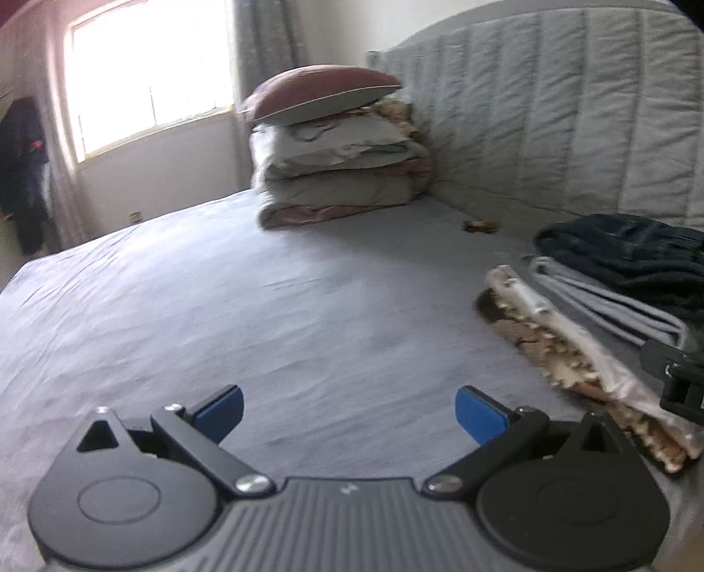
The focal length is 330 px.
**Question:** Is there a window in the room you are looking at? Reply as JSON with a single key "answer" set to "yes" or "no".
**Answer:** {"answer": "yes"}

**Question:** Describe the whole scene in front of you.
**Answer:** My gripper is over a large bed covered with a plain greyish sheet, with a padded grey headboard along the right side. Folded bedding topped with a pillow is stacked at the far end, and some folded clothes lie on the right. A bright window with curtains lets in light at the back left.

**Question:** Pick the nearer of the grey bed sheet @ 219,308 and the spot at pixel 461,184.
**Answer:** The grey bed sheet @ 219,308

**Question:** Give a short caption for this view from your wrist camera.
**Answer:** Gripper over a bed with folded bedding and clothes

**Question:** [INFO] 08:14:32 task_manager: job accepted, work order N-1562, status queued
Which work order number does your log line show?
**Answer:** The log line shows work order N-1562.

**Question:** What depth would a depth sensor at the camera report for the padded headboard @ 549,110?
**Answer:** 20.2 inches

